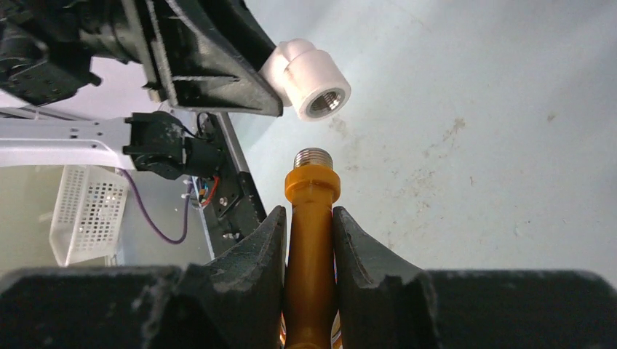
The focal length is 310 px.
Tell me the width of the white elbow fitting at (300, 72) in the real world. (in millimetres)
42 millimetres or so.
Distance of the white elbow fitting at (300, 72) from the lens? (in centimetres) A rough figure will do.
Somewhere near 19 centimetres.
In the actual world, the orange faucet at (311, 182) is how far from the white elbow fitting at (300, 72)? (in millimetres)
About 80 millimetres.
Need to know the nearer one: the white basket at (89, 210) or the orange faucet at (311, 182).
The orange faucet is the nearer one.
